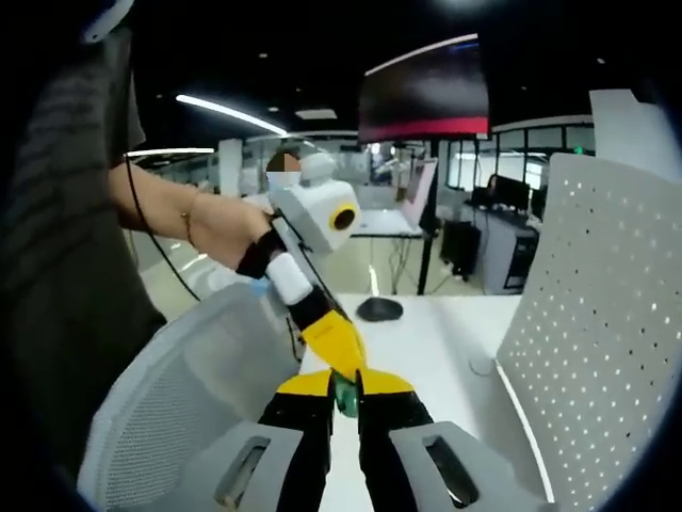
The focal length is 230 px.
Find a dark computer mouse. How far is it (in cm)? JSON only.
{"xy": [377, 308], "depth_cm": 47.1}
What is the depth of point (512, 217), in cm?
211.6
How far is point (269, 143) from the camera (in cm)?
509.7
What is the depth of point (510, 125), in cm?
306.9
